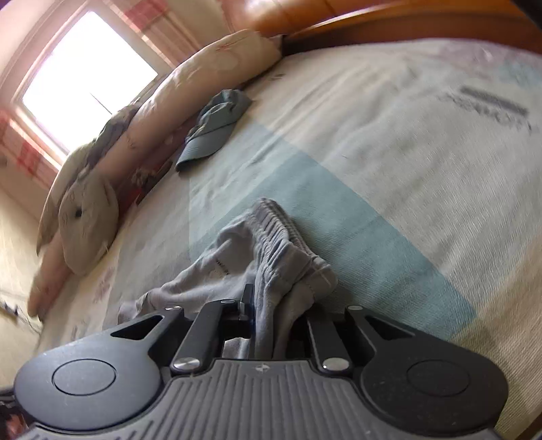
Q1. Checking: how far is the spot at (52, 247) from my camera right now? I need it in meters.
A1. 0.879m

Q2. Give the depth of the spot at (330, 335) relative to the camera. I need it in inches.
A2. 2.8in

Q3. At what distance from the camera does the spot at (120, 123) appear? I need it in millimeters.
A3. 739mm

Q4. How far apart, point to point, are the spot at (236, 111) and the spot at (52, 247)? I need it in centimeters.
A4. 105.8cm

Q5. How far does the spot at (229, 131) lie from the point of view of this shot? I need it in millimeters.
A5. 503mm

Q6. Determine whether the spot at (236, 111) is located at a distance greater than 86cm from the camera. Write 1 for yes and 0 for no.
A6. 0

